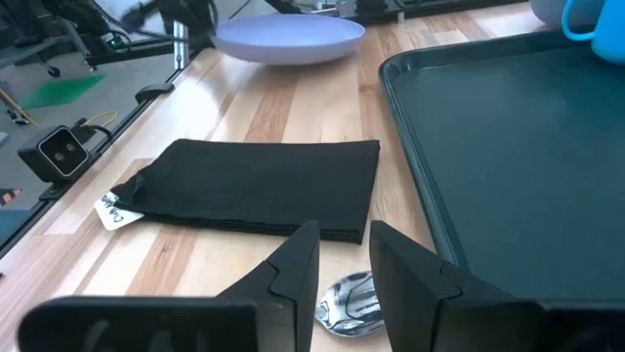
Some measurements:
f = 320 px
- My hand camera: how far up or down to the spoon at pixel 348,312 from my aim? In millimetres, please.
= down 87
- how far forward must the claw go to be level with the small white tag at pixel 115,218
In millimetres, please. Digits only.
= 148
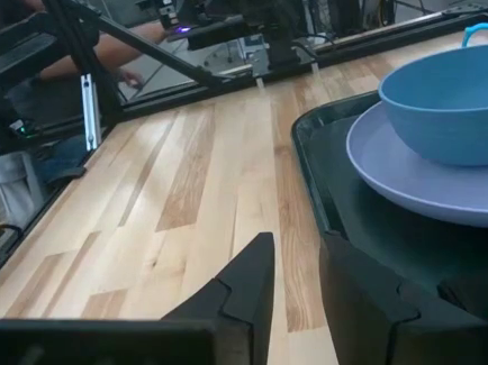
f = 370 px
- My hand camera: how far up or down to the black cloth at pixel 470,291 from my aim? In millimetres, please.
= down 88
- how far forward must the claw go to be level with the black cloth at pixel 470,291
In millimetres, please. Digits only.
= 92
